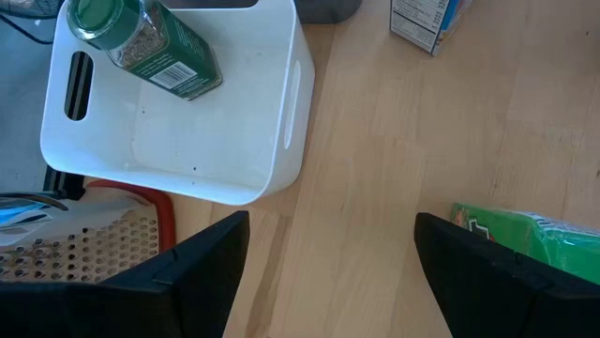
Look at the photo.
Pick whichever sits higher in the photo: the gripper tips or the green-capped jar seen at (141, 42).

the green-capped jar seen at (141, 42)

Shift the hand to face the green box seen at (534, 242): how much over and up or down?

right by 74 millimeters, down by 6 millimeters

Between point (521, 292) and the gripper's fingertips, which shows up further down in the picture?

point (521, 292)

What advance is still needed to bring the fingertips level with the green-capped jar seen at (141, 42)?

approx. 118 millimeters

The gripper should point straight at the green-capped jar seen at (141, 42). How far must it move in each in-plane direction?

left by 117 millimeters, up by 68 millimeters

